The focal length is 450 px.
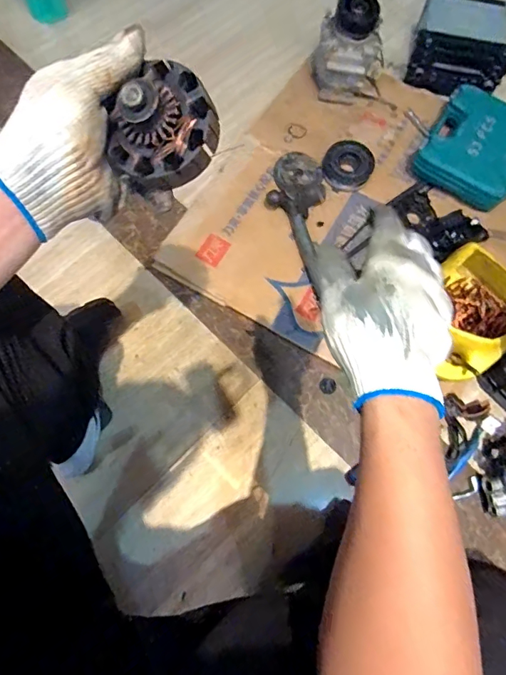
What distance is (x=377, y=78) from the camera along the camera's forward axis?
106.1 centimetres

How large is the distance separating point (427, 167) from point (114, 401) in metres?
0.774

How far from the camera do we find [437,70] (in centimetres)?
101.7

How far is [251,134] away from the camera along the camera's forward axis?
0.994 meters

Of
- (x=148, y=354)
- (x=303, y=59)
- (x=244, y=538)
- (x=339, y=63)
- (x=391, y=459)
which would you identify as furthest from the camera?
(x=303, y=59)

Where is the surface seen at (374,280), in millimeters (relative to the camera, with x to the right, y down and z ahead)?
(82, -38, 303)

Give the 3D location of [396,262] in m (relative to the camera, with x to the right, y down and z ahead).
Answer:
(0.098, -0.051, 0.305)

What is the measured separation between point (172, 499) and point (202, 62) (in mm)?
1021

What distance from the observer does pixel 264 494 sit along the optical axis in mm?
763

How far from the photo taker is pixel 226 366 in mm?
831

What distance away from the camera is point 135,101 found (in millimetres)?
276

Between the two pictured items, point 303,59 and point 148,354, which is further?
point 303,59

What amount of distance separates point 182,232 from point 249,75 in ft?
1.646

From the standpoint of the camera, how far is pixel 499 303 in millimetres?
851

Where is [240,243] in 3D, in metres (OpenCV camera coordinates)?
(-0.025, -0.186, 0.895)

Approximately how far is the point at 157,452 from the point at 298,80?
0.921m

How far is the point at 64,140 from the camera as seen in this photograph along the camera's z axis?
0.896 feet

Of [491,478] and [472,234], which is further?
[472,234]

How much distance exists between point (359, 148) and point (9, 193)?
0.863 m

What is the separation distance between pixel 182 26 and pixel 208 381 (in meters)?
0.925

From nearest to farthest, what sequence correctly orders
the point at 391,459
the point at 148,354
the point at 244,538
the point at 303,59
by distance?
the point at 391,459
the point at 244,538
the point at 148,354
the point at 303,59

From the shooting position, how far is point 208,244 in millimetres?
889

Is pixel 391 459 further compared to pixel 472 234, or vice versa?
pixel 472 234
